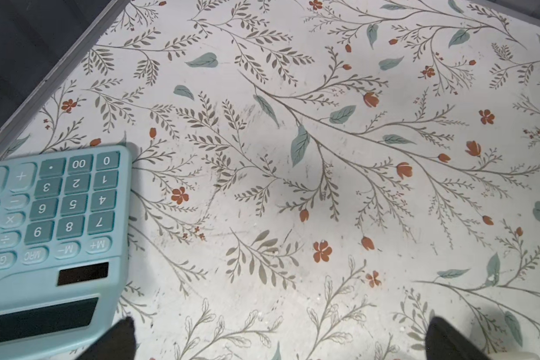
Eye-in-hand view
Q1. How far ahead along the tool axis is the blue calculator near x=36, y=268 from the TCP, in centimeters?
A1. Roughly 9.2 cm

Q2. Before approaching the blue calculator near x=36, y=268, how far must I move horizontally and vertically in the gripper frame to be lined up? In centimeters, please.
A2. 16.5 cm to the left, then 6.1 cm down

